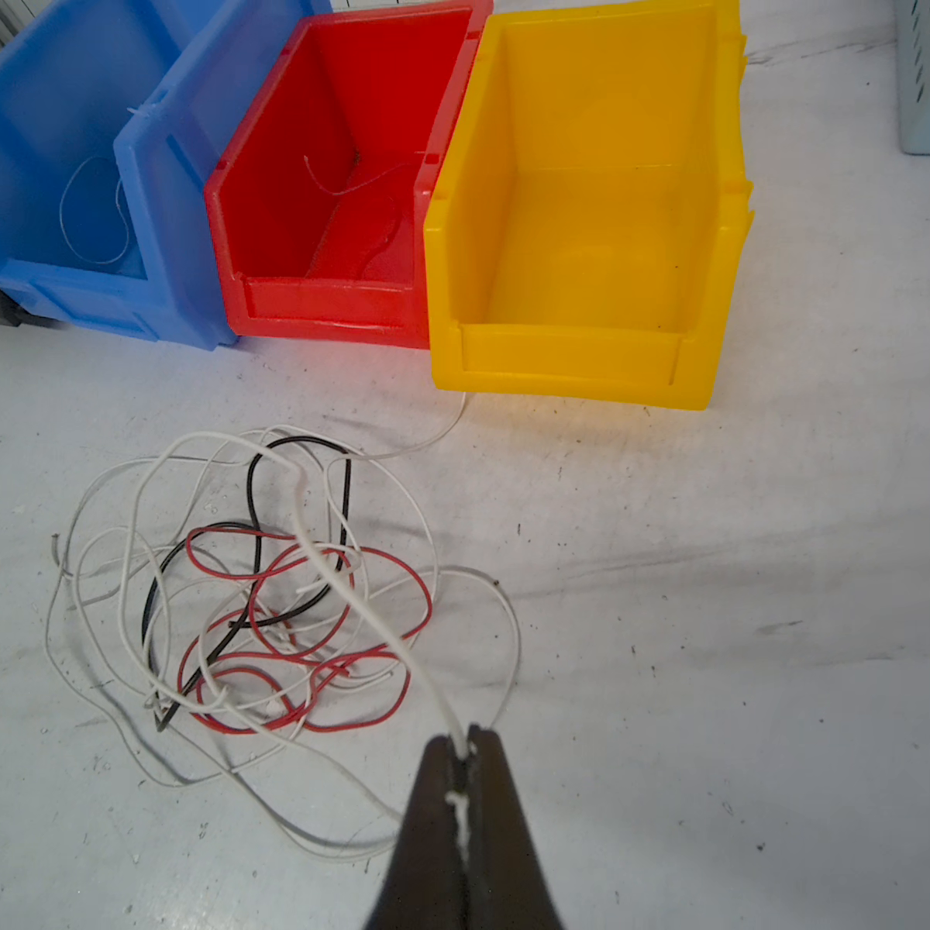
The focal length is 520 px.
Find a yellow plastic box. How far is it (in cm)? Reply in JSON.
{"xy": [588, 221], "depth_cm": 30.3}
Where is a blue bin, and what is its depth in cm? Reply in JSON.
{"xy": [108, 105], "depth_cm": 34.5}
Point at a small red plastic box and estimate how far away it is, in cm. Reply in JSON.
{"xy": [320, 185], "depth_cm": 33.3}
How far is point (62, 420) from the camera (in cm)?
32.4
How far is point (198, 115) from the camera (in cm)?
25.1
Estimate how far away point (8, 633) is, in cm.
26.6
